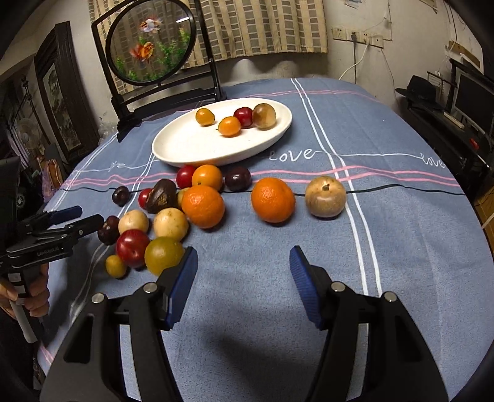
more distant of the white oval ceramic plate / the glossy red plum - the white oval ceramic plate
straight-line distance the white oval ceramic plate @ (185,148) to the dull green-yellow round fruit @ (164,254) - 22.8 centimeters
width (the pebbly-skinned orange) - 3.9 centimeters
